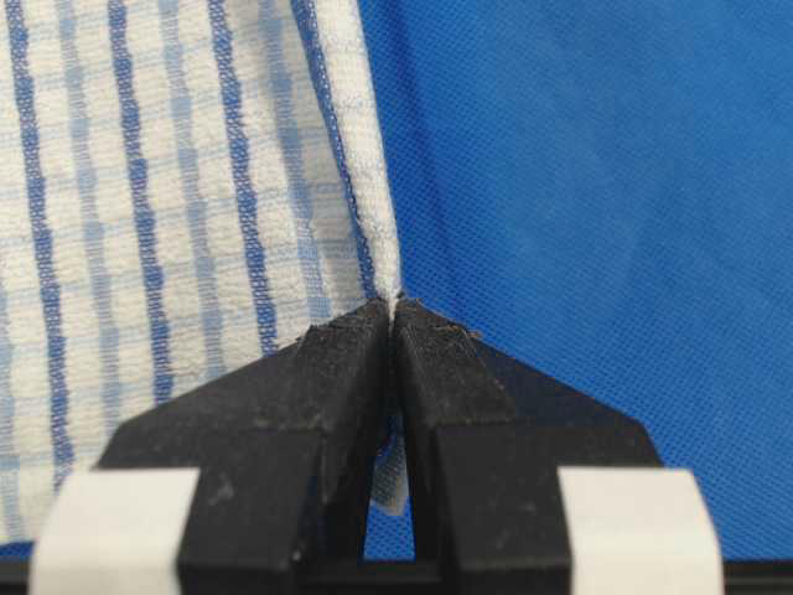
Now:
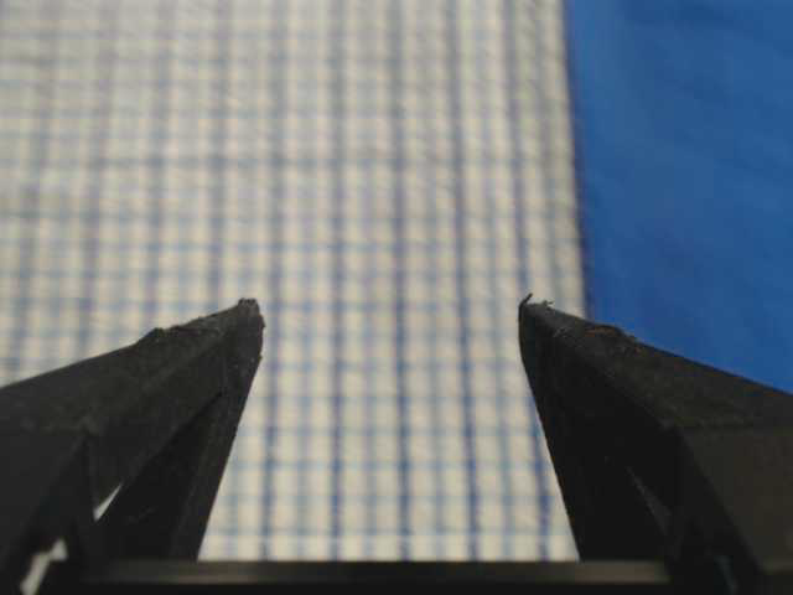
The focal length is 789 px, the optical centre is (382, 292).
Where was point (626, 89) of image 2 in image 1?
out of view
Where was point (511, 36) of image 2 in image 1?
out of view
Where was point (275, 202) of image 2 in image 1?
out of view
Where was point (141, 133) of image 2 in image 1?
out of view
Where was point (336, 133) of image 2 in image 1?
out of view
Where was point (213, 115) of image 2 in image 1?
out of view
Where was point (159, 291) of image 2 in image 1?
out of view
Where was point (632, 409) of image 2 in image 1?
on the gripper
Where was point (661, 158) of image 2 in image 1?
out of view
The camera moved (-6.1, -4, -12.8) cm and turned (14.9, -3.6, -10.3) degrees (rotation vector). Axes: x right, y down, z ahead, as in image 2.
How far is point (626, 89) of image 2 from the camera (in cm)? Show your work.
In image 1: out of view, so can't triangulate
Depth by eye: about 37.0 cm
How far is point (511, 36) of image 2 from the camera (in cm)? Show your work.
In image 1: out of view, so can't triangulate
Depth by eye: about 37.4 cm
